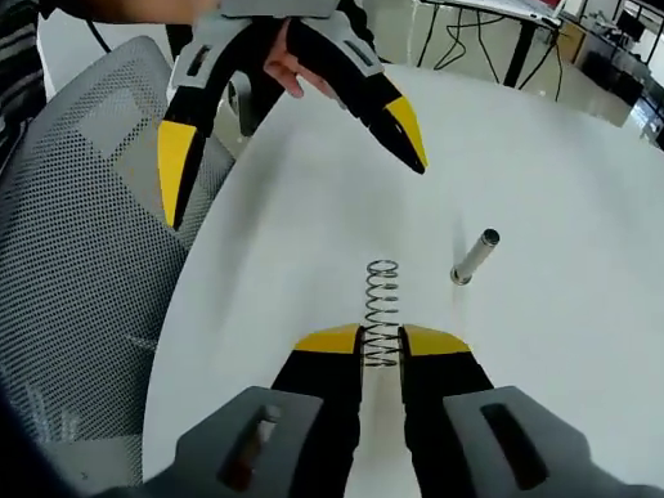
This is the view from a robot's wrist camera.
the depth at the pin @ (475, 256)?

15.7 cm

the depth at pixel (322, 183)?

24.9 cm

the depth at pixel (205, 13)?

10.6 cm

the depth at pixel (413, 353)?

9.2 cm

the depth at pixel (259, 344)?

17.4 cm

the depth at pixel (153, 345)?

19.5 cm

